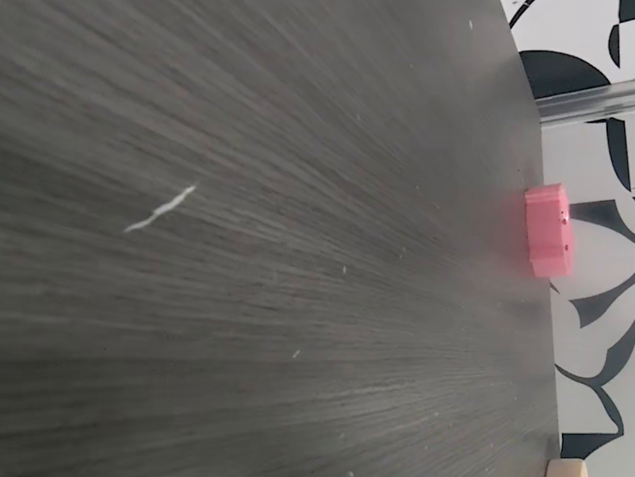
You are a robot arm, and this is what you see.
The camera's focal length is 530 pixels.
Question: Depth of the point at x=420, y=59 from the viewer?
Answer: 308 millimeters

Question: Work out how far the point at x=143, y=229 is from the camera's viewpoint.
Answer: 130 millimeters

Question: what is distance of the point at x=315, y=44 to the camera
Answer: 205 millimeters

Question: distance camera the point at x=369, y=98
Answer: 242 millimeters

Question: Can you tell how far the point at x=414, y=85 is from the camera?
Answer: 294 millimeters

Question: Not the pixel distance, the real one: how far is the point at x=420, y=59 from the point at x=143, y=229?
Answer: 224 millimeters

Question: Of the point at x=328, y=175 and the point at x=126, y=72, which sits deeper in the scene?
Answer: the point at x=328, y=175

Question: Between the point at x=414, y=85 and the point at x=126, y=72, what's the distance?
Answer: 193 millimeters

